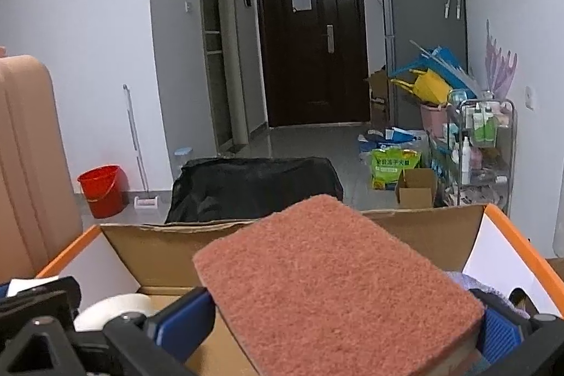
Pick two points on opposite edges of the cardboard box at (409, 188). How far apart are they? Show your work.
Real span: about 19.9 cm
Edges: (395, 188), (437, 188)
Span in pixels = 437 - 395 = 42 px
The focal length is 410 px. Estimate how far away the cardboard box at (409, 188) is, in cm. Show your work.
Depth = focal length * real span / span in pixels = 410 * 19.9 / 42 = 194.3 cm
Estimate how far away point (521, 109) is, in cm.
157.4
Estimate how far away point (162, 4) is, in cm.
232.1
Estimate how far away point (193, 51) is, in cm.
284.6
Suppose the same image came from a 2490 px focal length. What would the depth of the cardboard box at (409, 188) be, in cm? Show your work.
Depth = focal length * real span / span in pixels = 2490 * 19.9 / 42 = 1179.8 cm
